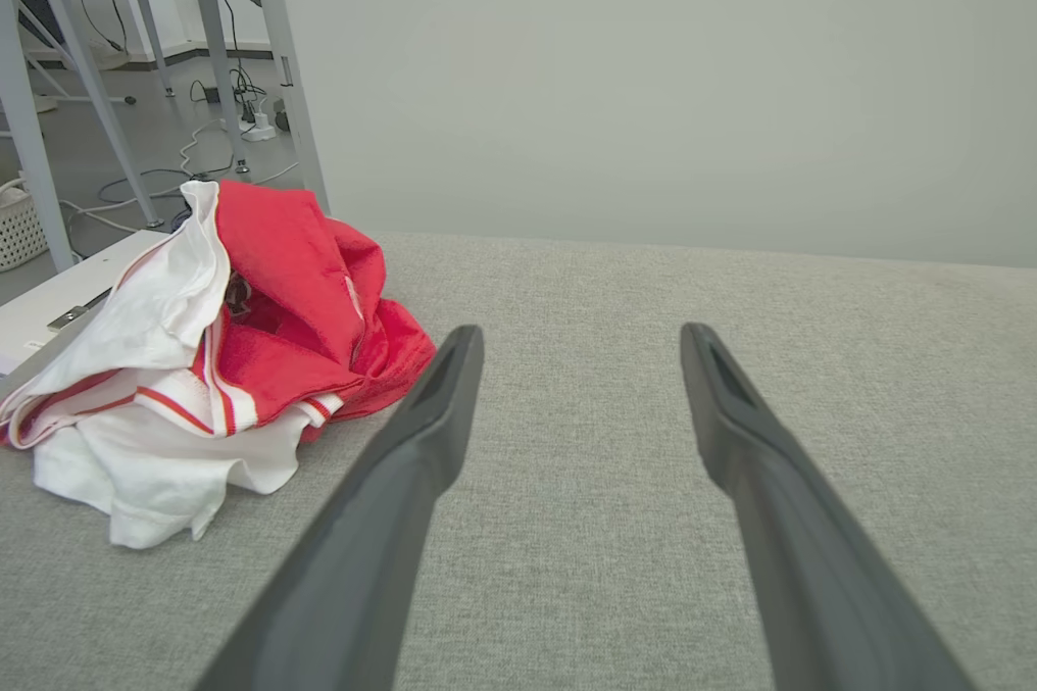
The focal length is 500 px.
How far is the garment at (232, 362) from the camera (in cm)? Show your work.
Actual size: about 18.3 cm
Edges: (106, 513), (347, 226)
Apparent size = sqrt((347 - 106)^2 + (513 - 226)^2) = 375 px
Depth = focal length * actual size / apparent size = 500 * 18.3 / 375 = 24.4 cm
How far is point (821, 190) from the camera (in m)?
0.658
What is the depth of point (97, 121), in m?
1.796
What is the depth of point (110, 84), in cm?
210.9
